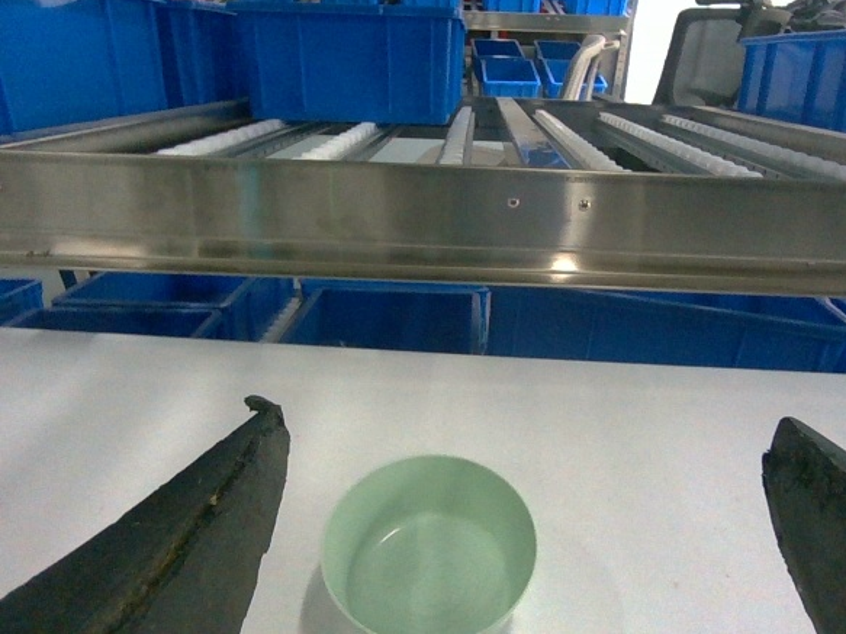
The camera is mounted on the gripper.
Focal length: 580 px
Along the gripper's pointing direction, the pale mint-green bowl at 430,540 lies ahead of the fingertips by 17.1 cm.
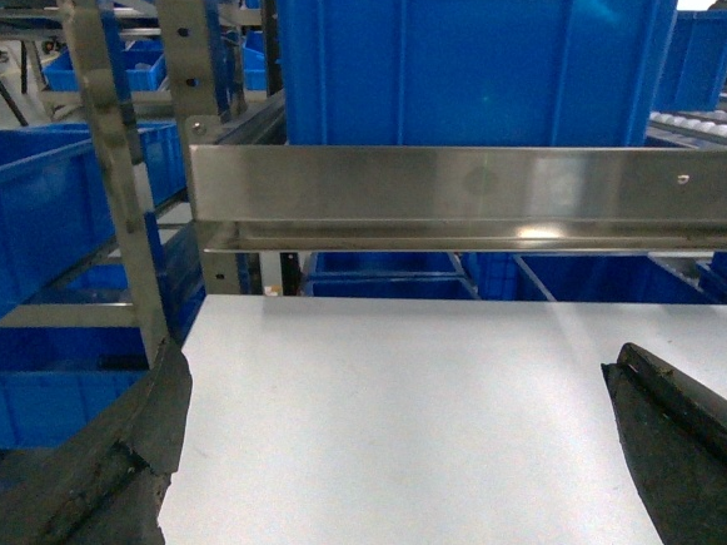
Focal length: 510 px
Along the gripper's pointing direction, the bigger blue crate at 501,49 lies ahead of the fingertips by 37.9 cm.
